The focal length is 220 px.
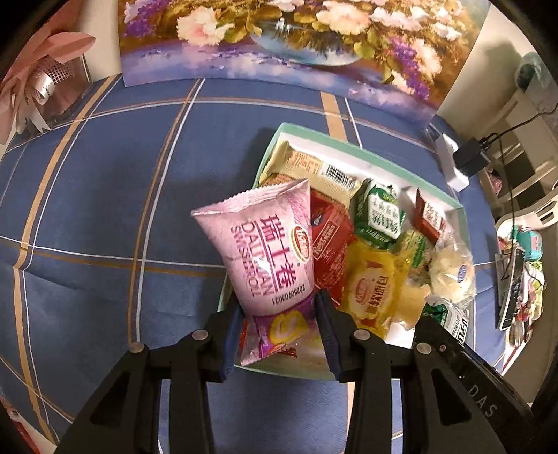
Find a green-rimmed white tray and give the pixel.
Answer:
(352, 148)

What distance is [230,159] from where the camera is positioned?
0.216 meters

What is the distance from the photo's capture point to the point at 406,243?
194 mm

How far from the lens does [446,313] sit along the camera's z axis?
0.121m

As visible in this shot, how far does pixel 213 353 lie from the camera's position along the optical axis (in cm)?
6.8

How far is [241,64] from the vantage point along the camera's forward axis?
24.5 centimetres

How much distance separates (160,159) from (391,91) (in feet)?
1.240

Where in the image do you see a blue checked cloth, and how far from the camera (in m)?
(105, 196), 0.178 m

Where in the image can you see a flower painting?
[279, 42]

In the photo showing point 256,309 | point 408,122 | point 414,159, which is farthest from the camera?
point 408,122

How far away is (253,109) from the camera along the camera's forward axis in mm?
247

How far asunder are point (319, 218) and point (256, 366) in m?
0.115

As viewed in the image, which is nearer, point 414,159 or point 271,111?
point 271,111

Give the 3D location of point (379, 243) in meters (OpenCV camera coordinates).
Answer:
(0.096, 0.004, 0.188)

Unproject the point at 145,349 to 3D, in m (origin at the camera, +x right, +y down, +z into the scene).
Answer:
(-0.050, 0.042, 0.062)

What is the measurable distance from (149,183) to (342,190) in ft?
0.635

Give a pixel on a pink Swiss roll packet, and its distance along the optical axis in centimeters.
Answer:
(269, 255), 9.7 centimeters

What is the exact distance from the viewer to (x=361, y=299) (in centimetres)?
14.9

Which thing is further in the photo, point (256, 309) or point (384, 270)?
point (384, 270)

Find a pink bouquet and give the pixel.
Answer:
(38,80)

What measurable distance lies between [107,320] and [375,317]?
0.762 feet

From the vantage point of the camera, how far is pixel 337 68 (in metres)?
0.249
